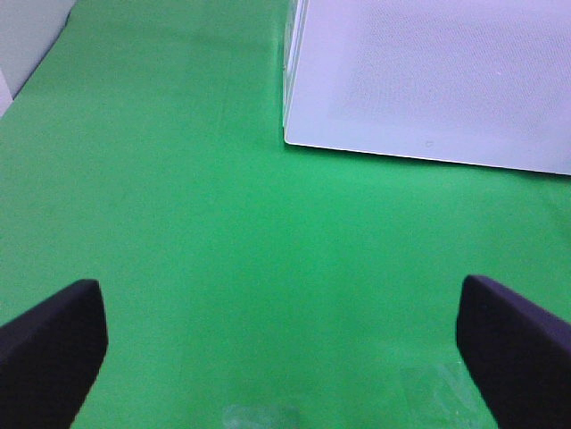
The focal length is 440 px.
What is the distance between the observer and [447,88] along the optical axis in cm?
45.8

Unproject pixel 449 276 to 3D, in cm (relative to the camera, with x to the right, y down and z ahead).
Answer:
(16.0, 7.9, 43.0)

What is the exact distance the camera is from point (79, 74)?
1.962 feet

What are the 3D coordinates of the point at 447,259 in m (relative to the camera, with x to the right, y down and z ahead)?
(0.163, 0.064, 0.443)

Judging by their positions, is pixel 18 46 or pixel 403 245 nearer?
pixel 403 245

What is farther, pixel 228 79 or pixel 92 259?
pixel 228 79

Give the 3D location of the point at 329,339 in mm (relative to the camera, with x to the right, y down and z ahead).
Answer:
(39, 123, 378)

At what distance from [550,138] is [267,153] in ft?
1.05

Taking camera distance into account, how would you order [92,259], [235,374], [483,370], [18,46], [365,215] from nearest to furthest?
[483,370] → [235,374] → [92,259] → [365,215] → [18,46]

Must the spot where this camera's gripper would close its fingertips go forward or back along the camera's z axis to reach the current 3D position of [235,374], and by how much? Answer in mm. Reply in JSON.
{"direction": "forward", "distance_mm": 232}

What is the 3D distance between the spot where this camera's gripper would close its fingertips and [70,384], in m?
0.05

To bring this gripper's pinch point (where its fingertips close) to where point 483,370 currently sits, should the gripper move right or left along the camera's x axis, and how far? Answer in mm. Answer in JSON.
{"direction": "right", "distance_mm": 50}

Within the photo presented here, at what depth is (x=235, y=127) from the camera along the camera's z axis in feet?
1.81

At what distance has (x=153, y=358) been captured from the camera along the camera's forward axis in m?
0.35

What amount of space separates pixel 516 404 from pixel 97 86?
601mm

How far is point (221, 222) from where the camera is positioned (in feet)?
1.48

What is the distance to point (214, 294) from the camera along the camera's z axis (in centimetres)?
39.8

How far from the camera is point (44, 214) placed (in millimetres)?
441

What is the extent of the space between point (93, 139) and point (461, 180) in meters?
0.43

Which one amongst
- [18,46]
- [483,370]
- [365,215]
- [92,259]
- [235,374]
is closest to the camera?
[483,370]

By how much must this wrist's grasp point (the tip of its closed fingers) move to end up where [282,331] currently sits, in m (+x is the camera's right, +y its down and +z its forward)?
(-0.001, 0.085, 0.259)

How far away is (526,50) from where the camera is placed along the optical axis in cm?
42.7

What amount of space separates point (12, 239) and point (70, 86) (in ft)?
0.81

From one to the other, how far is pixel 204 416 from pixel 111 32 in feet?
1.88

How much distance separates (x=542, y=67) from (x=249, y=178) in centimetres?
31.7

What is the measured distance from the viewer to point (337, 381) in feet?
1.17

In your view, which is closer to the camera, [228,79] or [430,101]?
[430,101]
